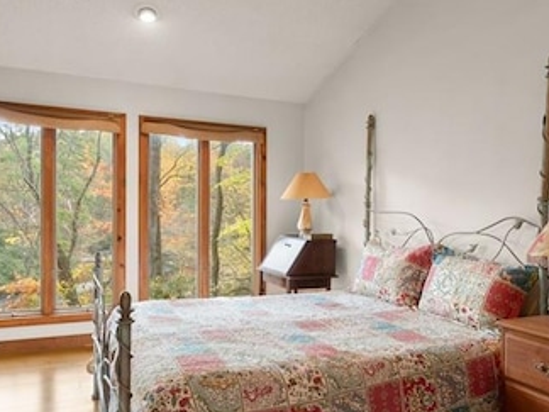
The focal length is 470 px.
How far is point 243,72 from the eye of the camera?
4413 millimetres

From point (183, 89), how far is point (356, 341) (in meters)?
3.17

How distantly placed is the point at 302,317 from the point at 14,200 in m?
2.84

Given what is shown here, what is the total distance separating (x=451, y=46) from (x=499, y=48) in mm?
392

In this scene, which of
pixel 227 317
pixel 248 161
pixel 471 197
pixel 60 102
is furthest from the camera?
pixel 248 161

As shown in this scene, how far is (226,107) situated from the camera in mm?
4743

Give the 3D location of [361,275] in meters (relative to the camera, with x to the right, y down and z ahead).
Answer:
(0.64, 0.52, 3.52)

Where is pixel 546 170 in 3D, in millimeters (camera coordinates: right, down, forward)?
(1430, -184, 2569)

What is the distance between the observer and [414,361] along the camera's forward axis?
2.07m

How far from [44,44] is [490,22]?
3.25 m

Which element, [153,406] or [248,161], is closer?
[153,406]

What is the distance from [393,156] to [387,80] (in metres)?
0.63

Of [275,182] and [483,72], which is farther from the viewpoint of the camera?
[275,182]

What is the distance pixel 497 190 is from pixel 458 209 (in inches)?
12.6

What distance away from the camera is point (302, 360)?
1.91 m

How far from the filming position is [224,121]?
4.74 metres

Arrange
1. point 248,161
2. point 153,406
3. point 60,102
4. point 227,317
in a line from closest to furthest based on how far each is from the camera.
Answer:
point 153,406 → point 227,317 → point 60,102 → point 248,161

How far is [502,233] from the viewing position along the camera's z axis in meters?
2.91

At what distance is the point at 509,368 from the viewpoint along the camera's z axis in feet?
7.10

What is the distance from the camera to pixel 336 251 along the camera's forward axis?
14.6 ft

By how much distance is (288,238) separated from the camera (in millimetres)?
4519

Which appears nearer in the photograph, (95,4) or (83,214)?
(95,4)

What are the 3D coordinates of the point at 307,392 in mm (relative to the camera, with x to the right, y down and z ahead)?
(124, 724, 1807)
